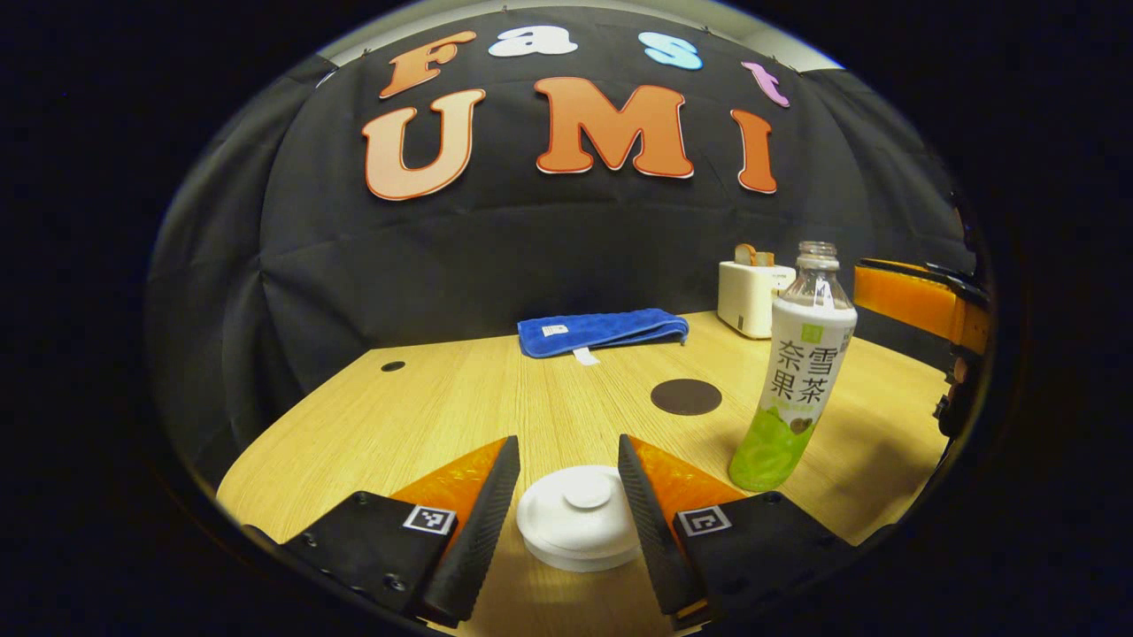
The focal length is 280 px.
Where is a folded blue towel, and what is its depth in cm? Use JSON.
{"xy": [602, 329], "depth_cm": 60.2}
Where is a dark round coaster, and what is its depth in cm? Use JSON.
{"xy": [686, 396], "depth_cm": 35.1}
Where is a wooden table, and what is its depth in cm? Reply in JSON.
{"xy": [425, 416], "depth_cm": 34.7}
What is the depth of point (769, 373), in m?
0.15
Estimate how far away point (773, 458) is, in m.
0.15
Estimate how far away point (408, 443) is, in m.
0.28
